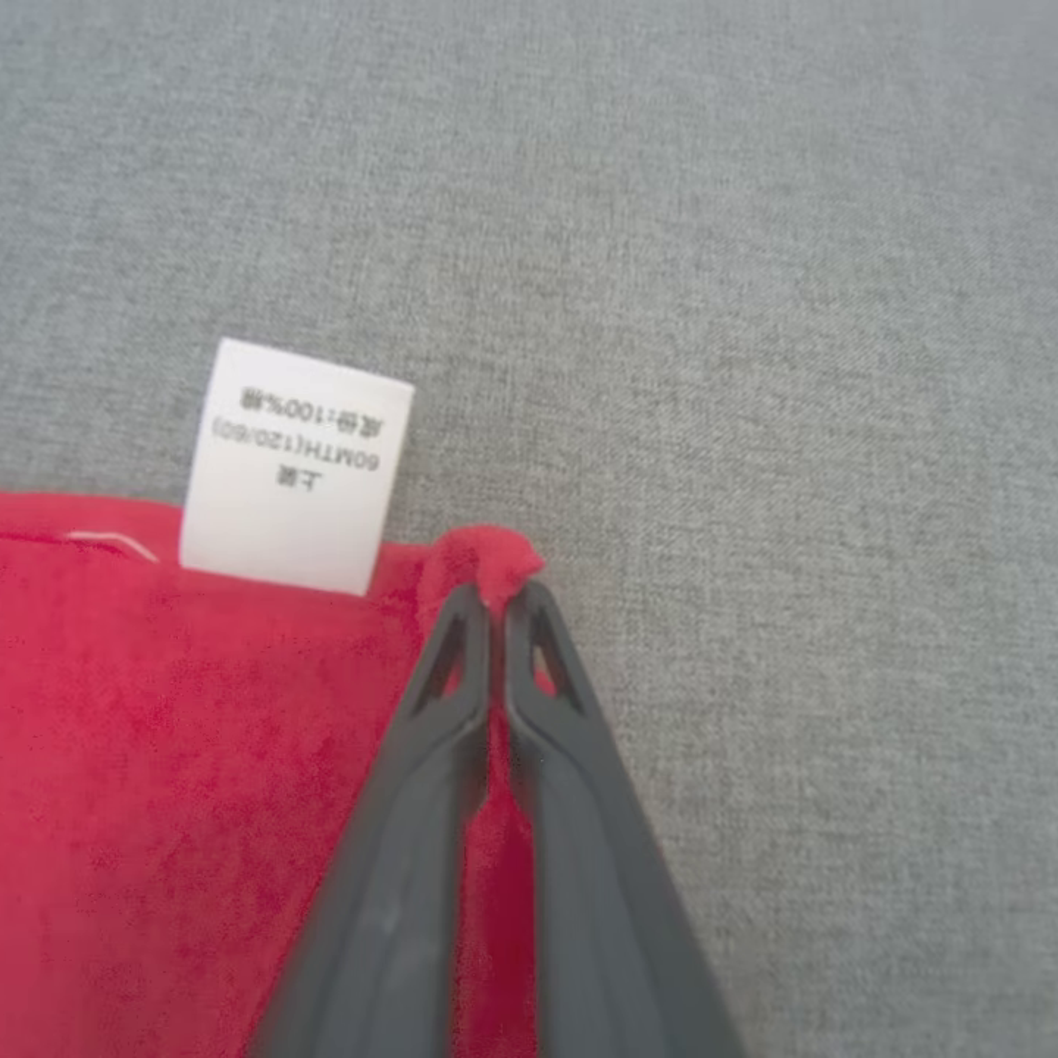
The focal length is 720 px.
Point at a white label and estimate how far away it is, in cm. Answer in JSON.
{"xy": [303, 416], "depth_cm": 9.1}
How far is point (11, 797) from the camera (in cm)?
9.6
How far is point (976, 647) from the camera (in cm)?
12.0
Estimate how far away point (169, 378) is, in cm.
11.7
